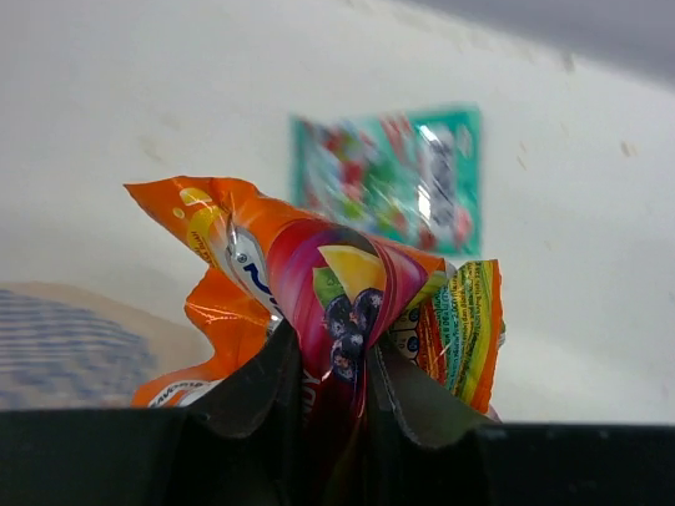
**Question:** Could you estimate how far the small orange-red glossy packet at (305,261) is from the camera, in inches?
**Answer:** Approximately 4.7 inches

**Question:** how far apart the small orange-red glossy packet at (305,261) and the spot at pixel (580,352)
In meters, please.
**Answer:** Approximately 0.390 meters

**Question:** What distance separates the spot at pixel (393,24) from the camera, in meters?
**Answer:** Approximately 0.497 meters

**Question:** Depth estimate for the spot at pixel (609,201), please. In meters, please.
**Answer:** Approximately 0.448 meters

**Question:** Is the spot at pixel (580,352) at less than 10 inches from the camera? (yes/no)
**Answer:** No

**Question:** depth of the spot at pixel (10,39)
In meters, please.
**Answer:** Approximately 0.535 meters

